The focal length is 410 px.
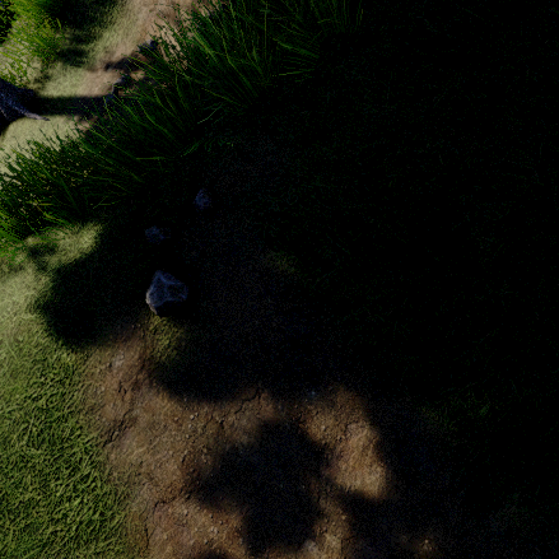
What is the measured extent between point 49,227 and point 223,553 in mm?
2870

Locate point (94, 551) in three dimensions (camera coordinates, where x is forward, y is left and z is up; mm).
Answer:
(2926, 1219, -1820)

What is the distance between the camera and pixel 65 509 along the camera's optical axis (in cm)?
306

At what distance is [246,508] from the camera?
8.64 feet

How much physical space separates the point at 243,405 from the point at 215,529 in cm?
75

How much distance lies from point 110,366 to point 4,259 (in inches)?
71.4

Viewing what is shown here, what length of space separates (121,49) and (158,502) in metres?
5.43

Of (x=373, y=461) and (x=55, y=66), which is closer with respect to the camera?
(x=373, y=461)

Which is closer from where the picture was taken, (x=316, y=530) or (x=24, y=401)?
(x=316, y=530)

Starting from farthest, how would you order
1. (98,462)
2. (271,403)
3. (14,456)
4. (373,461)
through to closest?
(14,456)
(98,462)
(271,403)
(373,461)

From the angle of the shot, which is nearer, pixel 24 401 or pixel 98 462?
pixel 98 462

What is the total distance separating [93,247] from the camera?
3.48 metres

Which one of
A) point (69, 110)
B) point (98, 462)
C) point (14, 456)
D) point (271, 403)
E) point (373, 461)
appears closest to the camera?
point (373, 461)

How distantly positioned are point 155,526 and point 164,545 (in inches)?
5.0

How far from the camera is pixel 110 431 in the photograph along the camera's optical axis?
307 centimetres

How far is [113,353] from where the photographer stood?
3174mm

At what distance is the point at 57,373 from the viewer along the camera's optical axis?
330cm

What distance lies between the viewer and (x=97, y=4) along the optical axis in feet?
18.9

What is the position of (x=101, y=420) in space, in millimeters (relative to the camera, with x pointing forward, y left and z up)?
(3104, 1269, -1014)

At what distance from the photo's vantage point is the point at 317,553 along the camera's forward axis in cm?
240

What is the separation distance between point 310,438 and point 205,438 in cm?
73

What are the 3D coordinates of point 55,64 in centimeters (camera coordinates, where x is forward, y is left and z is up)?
(601, 320, 312)

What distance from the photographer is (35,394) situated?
3.33m
